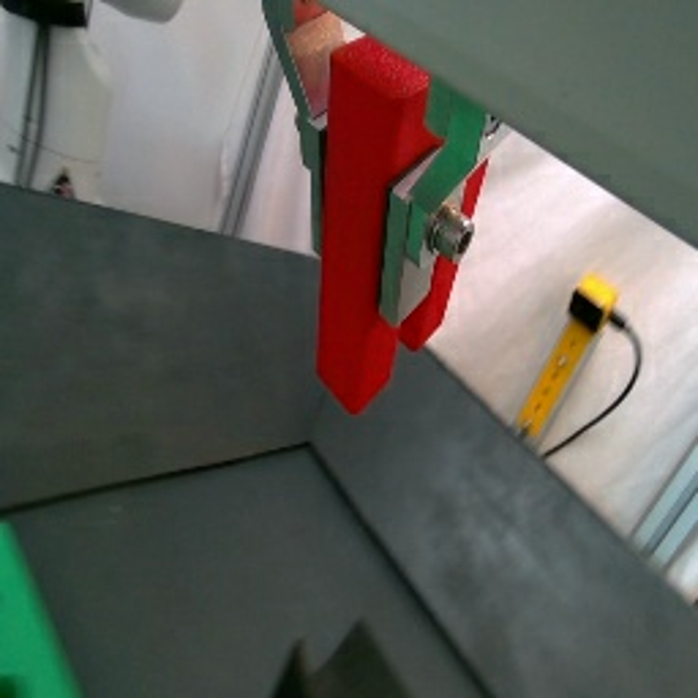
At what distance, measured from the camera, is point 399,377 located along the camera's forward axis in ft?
2.032

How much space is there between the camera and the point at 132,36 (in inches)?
33.10

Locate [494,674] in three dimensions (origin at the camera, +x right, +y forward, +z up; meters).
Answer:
(0.161, 0.442, -0.253)

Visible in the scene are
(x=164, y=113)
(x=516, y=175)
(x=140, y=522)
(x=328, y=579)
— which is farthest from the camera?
(x=164, y=113)

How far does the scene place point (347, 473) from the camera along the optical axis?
22.48 inches

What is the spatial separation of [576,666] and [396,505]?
8.78 inches

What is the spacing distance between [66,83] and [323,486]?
1.547 ft

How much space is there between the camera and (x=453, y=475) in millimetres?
544

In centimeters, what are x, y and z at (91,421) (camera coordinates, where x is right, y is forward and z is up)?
(-23.3, 39.5, -4.9)

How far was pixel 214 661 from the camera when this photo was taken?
1.123ft

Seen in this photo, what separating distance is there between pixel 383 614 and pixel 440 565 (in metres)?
0.085

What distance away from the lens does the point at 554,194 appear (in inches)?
24.43

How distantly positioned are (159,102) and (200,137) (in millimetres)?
110

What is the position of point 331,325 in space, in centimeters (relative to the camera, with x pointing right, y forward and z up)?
(-0.3, 14.5, 0.7)

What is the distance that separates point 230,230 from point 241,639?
0.835m

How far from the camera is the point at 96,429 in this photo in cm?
39.8

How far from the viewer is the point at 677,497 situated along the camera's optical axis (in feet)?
1.619

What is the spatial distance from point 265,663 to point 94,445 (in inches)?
8.51

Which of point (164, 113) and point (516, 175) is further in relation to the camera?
point (164, 113)

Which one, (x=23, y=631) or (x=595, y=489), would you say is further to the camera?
(x=595, y=489)

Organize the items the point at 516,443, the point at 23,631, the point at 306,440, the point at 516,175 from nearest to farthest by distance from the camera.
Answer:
the point at 23,631
the point at 516,443
the point at 306,440
the point at 516,175

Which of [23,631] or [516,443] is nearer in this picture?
[23,631]

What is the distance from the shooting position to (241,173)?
102.3 cm
